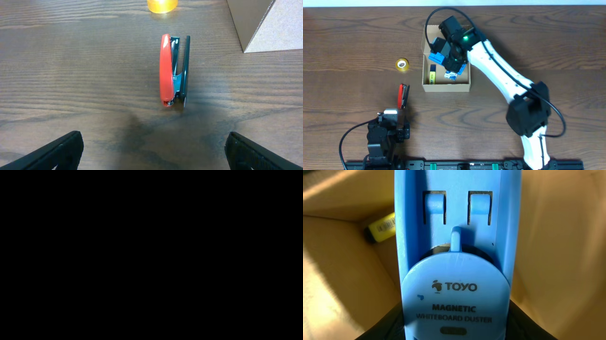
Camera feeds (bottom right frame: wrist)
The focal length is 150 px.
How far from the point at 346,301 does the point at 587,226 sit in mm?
300

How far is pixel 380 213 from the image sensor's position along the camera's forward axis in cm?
19.5

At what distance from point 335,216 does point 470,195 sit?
14.7 centimetres

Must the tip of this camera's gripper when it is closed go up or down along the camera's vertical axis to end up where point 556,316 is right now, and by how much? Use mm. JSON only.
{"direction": "down", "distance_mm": 60}

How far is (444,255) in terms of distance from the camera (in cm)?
6.3

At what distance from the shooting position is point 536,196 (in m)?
0.204

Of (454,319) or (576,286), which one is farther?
(576,286)

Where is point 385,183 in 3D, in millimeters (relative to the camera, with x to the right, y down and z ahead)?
(-58, -62, 133)

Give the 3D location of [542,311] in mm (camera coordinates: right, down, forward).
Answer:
(134, 87, 229)

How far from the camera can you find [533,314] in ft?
0.753

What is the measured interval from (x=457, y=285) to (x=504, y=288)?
0.020 m

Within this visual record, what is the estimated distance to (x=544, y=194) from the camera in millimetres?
204

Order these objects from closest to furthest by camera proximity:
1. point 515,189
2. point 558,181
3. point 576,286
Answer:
point 515,189
point 558,181
point 576,286

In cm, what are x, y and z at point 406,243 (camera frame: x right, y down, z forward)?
(-2.0, -0.4, 6.5)

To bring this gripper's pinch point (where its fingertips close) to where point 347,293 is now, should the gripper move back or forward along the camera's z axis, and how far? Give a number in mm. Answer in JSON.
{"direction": "forward", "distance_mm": 36}

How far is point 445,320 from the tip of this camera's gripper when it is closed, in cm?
2.5

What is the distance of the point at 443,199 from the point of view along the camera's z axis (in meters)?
0.071

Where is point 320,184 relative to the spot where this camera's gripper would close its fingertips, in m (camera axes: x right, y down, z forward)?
(-0.084, -0.079, 0.002)

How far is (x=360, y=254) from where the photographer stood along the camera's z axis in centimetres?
17.2

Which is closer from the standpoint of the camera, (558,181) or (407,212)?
(407,212)

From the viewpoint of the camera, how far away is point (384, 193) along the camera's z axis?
150mm

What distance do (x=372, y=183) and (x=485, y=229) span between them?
0.104 metres

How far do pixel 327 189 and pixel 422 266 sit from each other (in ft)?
0.311

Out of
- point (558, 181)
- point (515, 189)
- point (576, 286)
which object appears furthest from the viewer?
point (576, 286)

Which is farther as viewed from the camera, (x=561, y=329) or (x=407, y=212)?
(x=561, y=329)

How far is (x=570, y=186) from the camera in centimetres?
20.4
